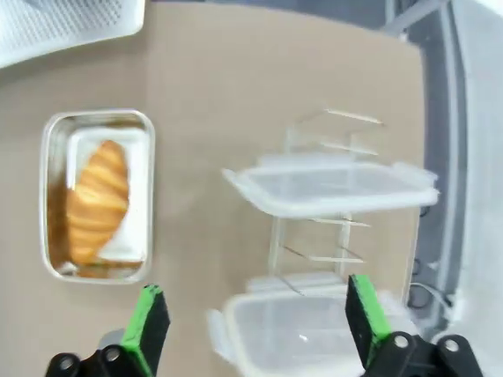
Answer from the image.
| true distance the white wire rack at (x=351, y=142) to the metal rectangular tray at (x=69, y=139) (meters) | 0.359 |
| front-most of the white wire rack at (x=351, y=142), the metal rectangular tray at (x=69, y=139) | metal rectangular tray |
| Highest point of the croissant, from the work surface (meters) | 0.050 |
